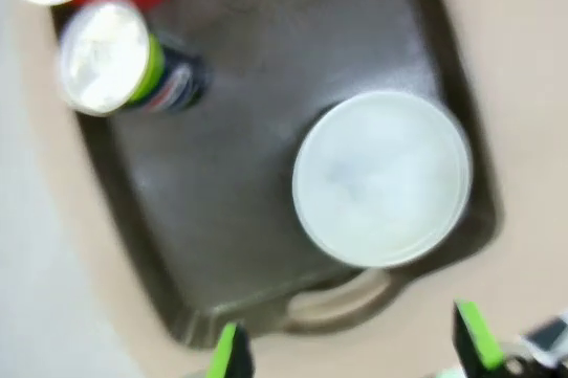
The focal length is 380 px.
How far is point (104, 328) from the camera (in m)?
0.286
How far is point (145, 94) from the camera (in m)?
0.179
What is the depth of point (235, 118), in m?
0.265
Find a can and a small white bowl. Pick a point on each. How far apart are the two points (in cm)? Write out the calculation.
Can: pixel (117, 67), depth ≈ 15.5 cm
Small white bowl: pixel (383, 170), depth ≈ 28.2 cm
Gap across the image ≈ 14.7 cm
Depth gap = 28.2 − 15.5 = 12.7 cm
Straight-line distance = √(gap across the image² + depth gap²) = √(14.7² + 12.7²) = 19.4 cm
